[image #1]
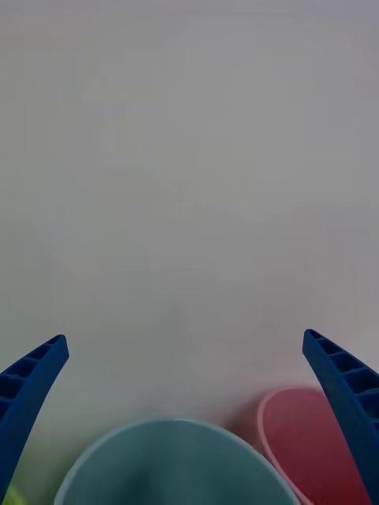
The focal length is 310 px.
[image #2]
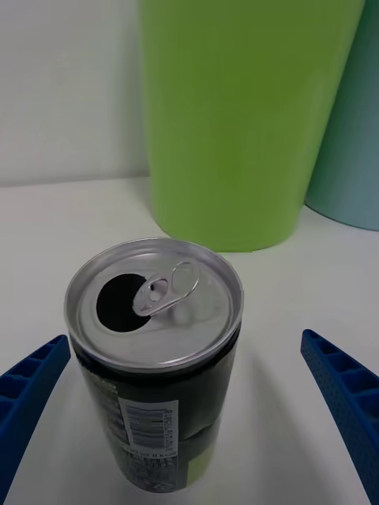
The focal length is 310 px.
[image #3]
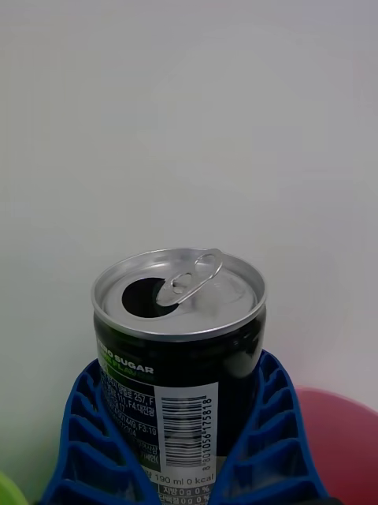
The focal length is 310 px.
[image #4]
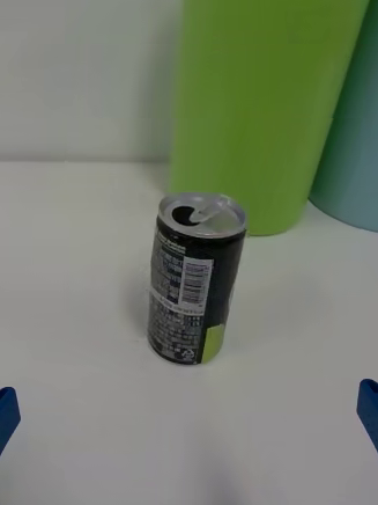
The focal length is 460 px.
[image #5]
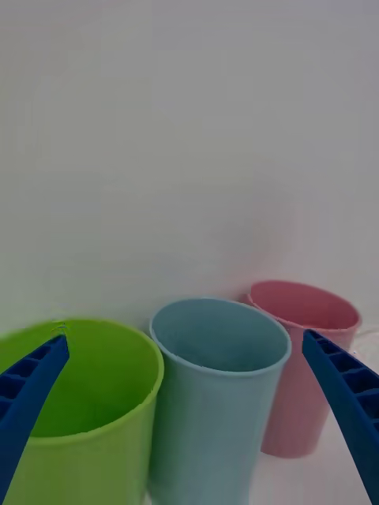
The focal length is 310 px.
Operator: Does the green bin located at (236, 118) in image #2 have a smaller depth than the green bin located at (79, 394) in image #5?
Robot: Yes.
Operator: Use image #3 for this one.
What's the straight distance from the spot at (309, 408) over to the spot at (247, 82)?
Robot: Approx. 32.6 centimetres.
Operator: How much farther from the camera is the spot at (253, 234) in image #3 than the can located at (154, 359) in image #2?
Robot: 19.0 centimetres.
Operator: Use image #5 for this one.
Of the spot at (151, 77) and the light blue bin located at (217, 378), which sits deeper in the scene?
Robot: The spot at (151, 77).
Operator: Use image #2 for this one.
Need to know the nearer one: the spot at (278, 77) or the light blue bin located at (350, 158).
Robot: The spot at (278, 77).
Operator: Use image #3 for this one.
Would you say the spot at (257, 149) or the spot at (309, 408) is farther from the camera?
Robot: The spot at (309, 408).
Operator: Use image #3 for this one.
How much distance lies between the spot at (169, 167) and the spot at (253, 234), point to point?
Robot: Approx. 9.2 centimetres.
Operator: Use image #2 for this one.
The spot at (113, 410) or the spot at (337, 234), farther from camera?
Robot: The spot at (337, 234).
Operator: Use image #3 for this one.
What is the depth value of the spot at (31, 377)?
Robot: Approx. 23.3 centimetres.
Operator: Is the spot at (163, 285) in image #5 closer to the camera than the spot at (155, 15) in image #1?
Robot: No.
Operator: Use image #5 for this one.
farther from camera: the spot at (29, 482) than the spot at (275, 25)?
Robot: No.
